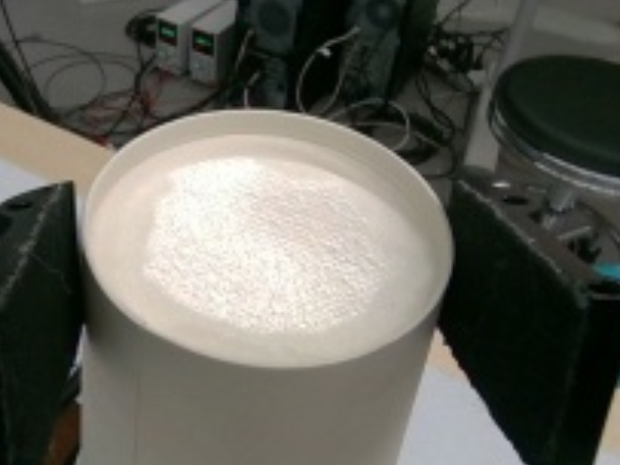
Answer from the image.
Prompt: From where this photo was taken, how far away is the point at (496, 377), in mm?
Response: 95mm from the camera.

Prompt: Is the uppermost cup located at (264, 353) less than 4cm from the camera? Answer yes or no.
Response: No.

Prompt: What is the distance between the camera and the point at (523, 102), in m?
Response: Looks like 1.050m.

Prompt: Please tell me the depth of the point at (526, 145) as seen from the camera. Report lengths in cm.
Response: Around 100.8cm.

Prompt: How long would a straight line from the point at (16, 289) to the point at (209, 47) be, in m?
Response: It comes to 1.752m.

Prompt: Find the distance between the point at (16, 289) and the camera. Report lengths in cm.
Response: Maybe 7.5cm.

